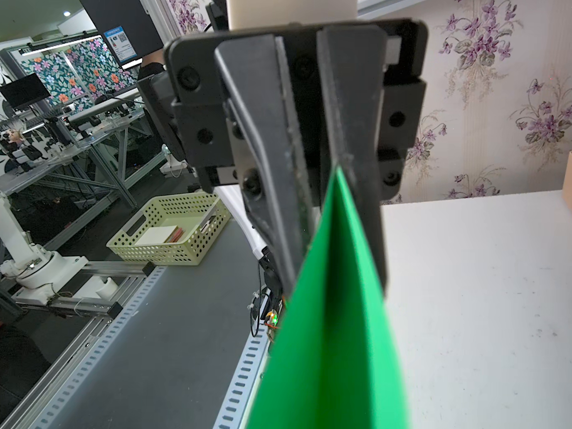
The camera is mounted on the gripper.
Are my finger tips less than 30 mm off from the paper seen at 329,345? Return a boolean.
false
